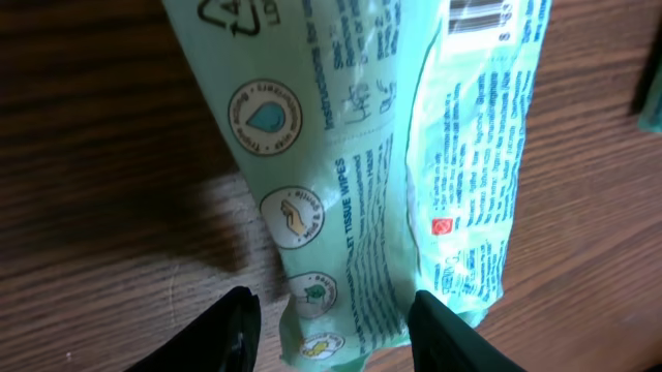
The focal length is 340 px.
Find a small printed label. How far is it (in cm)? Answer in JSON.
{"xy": [265, 107], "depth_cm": 5.8}
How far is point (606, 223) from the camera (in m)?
0.161
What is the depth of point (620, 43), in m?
0.111
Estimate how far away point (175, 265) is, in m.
0.096
